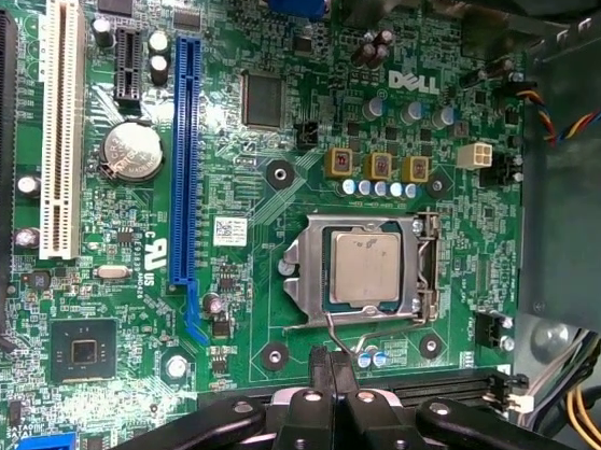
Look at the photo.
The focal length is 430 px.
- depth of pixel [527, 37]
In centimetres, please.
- About 19 cm.
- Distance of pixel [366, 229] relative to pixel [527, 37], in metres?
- About 0.12 m.
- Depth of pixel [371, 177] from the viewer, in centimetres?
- About 18 cm.
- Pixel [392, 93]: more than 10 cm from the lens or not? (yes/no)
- Yes.
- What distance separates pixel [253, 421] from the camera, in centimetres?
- About 10 cm.
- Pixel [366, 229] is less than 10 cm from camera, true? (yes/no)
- No.
